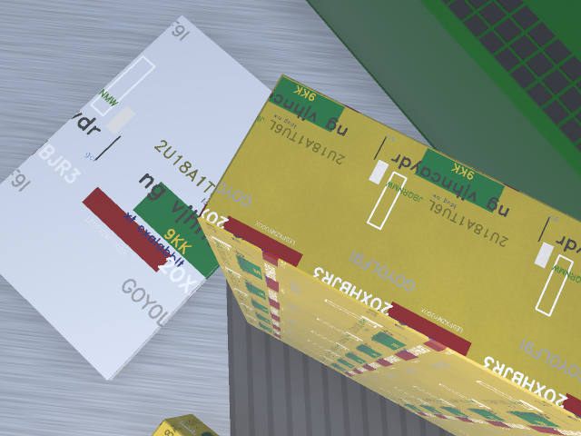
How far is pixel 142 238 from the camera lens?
1.653 feet

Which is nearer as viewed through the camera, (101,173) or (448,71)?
(448,71)

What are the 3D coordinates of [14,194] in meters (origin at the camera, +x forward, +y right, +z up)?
(0.511, -0.209, 0.017)

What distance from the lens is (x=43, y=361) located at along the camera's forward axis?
49.0 cm

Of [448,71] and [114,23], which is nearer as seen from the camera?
[448,71]

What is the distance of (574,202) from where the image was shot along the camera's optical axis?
334mm

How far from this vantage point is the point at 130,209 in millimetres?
509

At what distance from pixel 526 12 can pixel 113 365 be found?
42.5 centimetres

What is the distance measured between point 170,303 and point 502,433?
257 millimetres

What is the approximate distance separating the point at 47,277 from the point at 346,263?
35.4 centimetres

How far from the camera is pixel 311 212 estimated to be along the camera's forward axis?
206 mm

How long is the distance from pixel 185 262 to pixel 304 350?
110mm

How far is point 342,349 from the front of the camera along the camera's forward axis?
0.336 metres

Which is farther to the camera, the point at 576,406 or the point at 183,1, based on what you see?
the point at 183,1

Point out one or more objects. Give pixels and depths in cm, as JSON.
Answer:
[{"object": "book", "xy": [128, 197], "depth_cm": 51.2}]

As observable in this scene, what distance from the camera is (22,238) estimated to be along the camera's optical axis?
50.3cm

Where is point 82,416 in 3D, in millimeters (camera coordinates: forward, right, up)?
(481, -148, -141)

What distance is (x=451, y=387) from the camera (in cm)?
26.3
